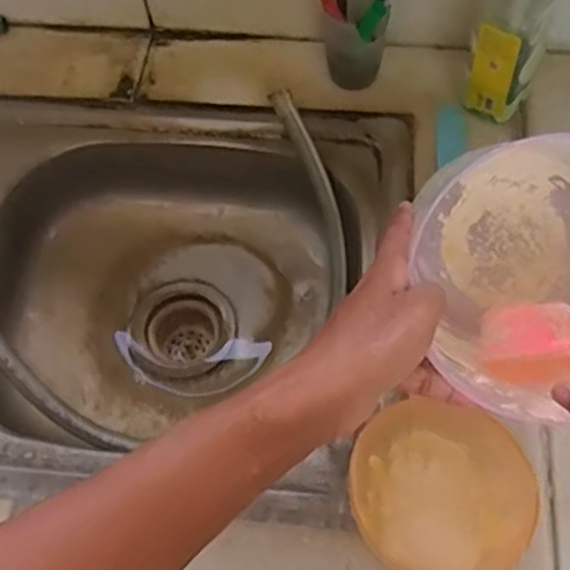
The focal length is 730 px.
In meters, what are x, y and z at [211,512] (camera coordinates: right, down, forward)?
(-0.034, 0.106, 0.345)

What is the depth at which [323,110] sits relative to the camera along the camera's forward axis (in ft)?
2.35

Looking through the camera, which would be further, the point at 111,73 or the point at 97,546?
the point at 111,73

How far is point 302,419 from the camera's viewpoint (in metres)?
0.35

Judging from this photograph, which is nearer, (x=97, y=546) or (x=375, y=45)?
(x=97, y=546)

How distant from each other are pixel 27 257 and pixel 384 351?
481 millimetres

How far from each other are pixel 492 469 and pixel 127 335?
39.1 centimetres

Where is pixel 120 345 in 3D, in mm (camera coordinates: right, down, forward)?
(-166, 61, 745)

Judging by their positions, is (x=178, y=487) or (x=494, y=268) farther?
(x=494, y=268)

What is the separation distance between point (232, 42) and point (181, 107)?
94mm

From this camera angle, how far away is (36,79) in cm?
75.8

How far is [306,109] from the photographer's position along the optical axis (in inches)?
27.90

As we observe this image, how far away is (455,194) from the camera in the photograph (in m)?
0.53

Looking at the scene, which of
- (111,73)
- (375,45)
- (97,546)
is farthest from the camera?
(111,73)

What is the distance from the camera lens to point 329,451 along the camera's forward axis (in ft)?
1.91

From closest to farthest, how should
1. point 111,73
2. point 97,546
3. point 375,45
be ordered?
point 97,546
point 375,45
point 111,73

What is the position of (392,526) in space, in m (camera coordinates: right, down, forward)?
(0.075, 0.167, 0.512)

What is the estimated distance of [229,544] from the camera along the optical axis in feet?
1.77

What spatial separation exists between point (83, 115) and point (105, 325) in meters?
0.22

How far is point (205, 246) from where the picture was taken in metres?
0.78

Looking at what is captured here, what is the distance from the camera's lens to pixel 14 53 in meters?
0.78

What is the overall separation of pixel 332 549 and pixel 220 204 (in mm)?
396

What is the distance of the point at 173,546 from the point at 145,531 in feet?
0.06
